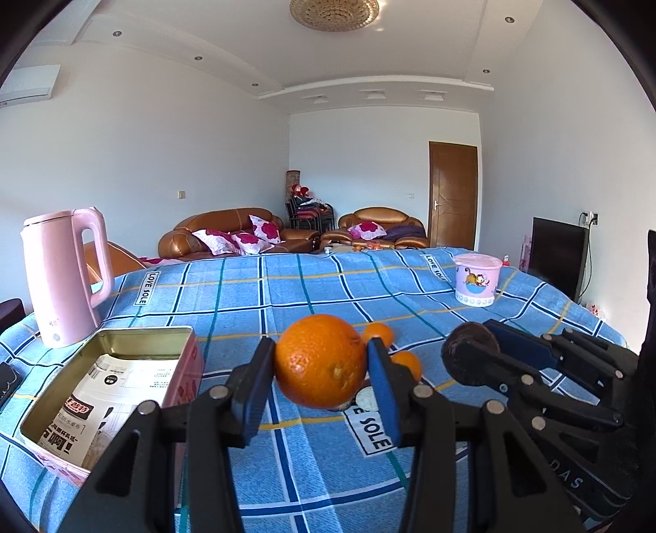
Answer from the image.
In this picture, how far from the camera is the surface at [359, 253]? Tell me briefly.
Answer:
Looking through the camera, the surface at [359, 253] is about 54.5 centimetres away.
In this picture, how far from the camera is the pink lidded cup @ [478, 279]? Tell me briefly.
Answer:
Looking through the camera, the pink lidded cup @ [478, 279] is about 39.1 centimetres away.
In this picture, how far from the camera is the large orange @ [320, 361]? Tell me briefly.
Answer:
Looking through the camera, the large orange @ [320, 361] is about 10.0 centimetres away.
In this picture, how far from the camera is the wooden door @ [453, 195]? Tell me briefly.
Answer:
Looking through the camera, the wooden door @ [453, 195] is about 370.1 centimetres away.
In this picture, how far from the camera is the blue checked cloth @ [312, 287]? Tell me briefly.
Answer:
Looking through the camera, the blue checked cloth @ [312, 287] is about 45.7 centimetres away.
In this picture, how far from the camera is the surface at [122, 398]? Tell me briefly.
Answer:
Looking through the camera, the surface at [122, 398] is about 18.0 centimetres away.
